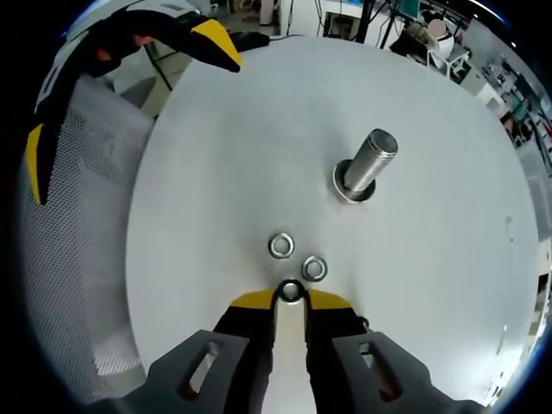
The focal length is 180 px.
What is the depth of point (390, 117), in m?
0.177
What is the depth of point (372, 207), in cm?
14.1
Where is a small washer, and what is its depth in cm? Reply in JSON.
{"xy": [277, 254], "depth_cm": 13.0}
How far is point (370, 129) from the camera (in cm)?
16.8
